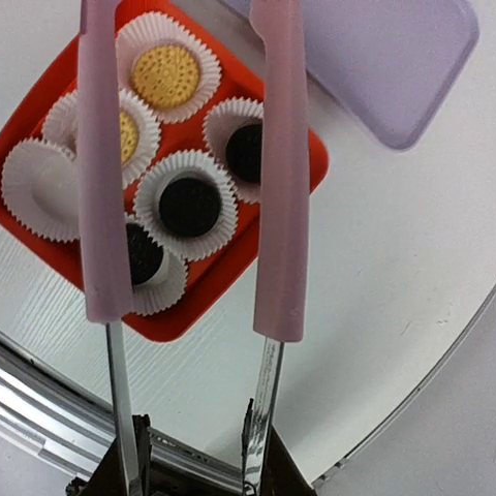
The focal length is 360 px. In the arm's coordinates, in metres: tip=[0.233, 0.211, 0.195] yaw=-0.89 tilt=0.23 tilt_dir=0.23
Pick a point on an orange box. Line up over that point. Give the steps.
Orange box: pixel (211, 276)
Where the gripper would land: (168, 257)
Error right in the image: about 0.032 m
Error up in the image: about -0.014 m
Image right, in the arm's axes = (cos(yaw), sin(yaw)) = (cos(-0.89), sin(-0.89)) = (0.629, -0.777)
Image up, in the arm's axes = (-sin(yaw), cos(yaw)) = (0.777, 0.629)
Move = error right * image right + error up * image up = 0.032 * (0.629, -0.777) + (-0.014) * (0.777, 0.629) = (0.009, -0.034) m
Target = tip + move = (0.233, 0.211) + (0.009, -0.034) = (0.242, 0.177) m
Length of the move = sqrt(0.009^2 + (-0.034)^2) = 0.035 m
Lined up before the move (within 0.02 m)? 0.035 >= 0.02, so no
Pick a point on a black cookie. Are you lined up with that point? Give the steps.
Black cookie: pixel (190, 202)
Where the gripper would land: (168, 257)
Error right in the image: about 0.018 m
Error up in the image: about 0.042 m
Image right, in the arm's axes = (cos(yaw), sin(yaw)) = (cos(-0.89), sin(-0.89)) = (0.629, -0.777)
Image up, in the arm's axes = (-sin(yaw), cos(yaw)) = (0.777, 0.629)
Move = error right * image right + error up * image up = 0.018 * (0.629, -0.777) + 0.042 * (0.777, 0.629) = (0.044, 0.012) m
Target = tip + move = (0.233, 0.211) + (0.044, 0.012) = (0.277, 0.223) m
Length of the move = sqrt(0.044^2 + 0.012^2) = 0.046 m
Lined up (within 0.02 m)? 0.046 >= 0.02, so no
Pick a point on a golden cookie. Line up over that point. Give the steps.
Golden cookie: pixel (165, 76)
Where the gripper would land: (168, 257)
Error right in the image: about 0.001 m
Error up in the image: about 0.135 m
Image right, in the arm's axes = (cos(yaw), sin(yaw)) = (cos(-0.89), sin(-0.89)) = (0.629, -0.777)
Image up, in the arm's axes = (-sin(yaw), cos(yaw)) = (0.777, 0.629)
Move = error right * image right + error up * image up = 0.001 * (0.629, -0.777) + 0.135 * (0.777, 0.629) = (0.106, 0.084) m
Target = tip + move = (0.233, 0.211) + (0.106, 0.084) = (0.339, 0.295) m
Length of the move = sqrt(0.106^2 + 0.084^2) = 0.135 m
Lined up before the move (within 0.02 m)? 0.135 >= 0.02, so no
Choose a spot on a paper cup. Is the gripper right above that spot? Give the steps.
Paper cup: pixel (39, 173)
Where the gripper would land: (168, 257)
Error right in the image: about -0.099 m
Error up in the image: about 0.069 m
Image right, in the arm's axes = (cos(yaw), sin(yaw)) = (cos(-0.89), sin(-0.89)) = (0.629, -0.777)
Image up, in the arm's axes = (-sin(yaw), cos(yaw)) = (0.777, 0.629)
Move = error right * image right + error up * image up = -0.099 * (0.629, -0.777) + 0.069 * (0.777, 0.629) = (-0.009, 0.120) m
Target = tip + move = (0.233, 0.211) + (-0.009, 0.120) = (0.224, 0.331) m
Length of the move = sqrt((-0.009)^2 + 0.120^2) = 0.120 m
Lined up (within 0.02 m)? 0.120 >= 0.02, so no
